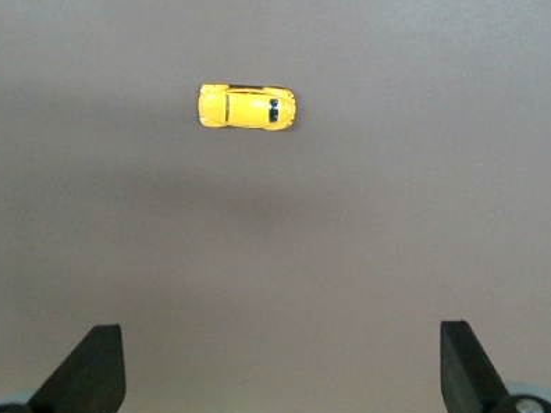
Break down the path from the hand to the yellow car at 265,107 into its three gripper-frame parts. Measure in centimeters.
left 4.1cm, then up 4.1cm, then forward 40.2cm

